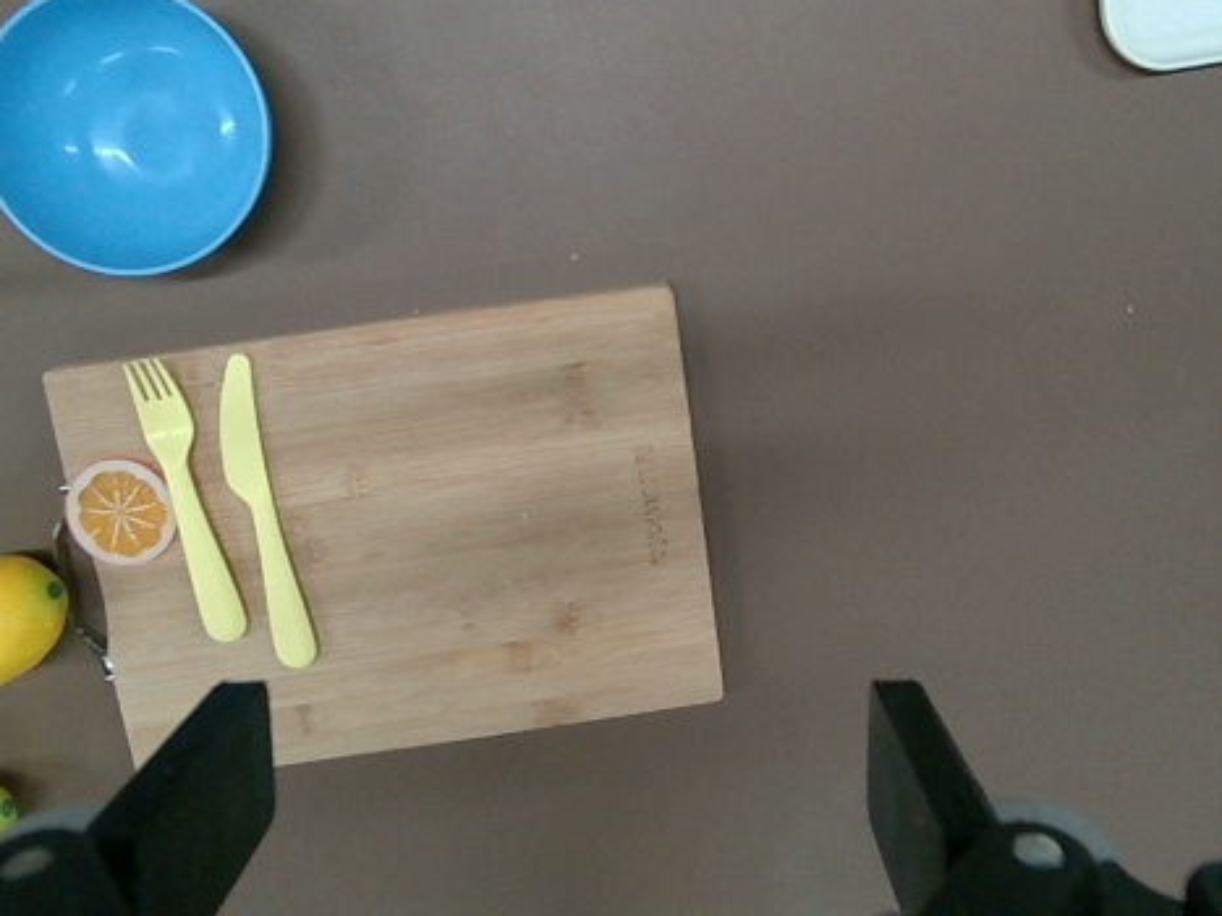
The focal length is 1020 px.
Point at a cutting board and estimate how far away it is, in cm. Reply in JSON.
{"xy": [485, 467], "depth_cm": 54.1}
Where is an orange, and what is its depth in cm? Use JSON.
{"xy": [119, 511], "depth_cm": 53.0}
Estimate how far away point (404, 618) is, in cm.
55.1
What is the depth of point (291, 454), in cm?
53.4
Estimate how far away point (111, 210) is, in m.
0.501
